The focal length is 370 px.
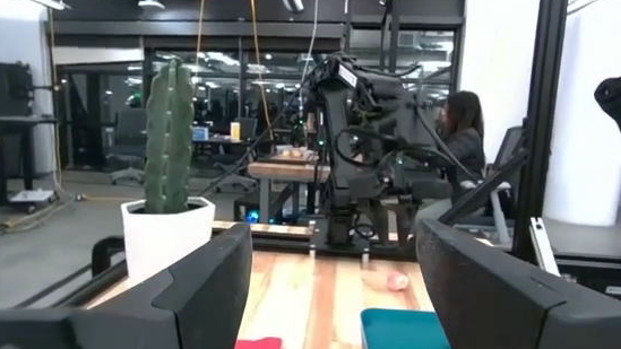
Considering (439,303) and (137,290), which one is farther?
(439,303)

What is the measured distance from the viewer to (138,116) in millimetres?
4897

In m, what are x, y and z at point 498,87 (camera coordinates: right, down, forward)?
(2.237, -1.041, 4.416)

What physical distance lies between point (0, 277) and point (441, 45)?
5.11 meters

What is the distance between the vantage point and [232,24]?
15.763ft

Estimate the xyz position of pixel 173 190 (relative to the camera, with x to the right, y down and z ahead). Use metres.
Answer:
(-0.207, 0.024, 0.547)

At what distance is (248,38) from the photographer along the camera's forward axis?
4.83m

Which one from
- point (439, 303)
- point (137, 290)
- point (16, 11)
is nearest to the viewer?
point (137, 290)

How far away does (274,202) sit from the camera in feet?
7.84

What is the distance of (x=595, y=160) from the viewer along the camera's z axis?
362.2cm

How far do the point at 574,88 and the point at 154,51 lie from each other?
496.1 centimetres

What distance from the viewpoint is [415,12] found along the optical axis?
192.58 inches

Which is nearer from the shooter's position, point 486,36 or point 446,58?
point 486,36

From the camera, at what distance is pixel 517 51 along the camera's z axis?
167.88 inches

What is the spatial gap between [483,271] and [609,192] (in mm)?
4538

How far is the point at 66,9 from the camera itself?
4.75m

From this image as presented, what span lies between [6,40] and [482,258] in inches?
217.56

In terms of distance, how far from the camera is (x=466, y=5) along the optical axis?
15.182ft

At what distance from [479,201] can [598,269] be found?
0.26 meters

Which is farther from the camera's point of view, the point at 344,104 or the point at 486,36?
the point at 486,36

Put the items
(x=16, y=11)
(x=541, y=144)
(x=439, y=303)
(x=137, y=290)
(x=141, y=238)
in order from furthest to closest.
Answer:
1. (x=16, y=11)
2. (x=541, y=144)
3. (x=141, y=238)
4. (x=439, y=303)
5. (x=137, y=290)

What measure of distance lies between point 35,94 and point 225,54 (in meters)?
2.22

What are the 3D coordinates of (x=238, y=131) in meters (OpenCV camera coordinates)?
(-0.850, -0.503, 4.261)
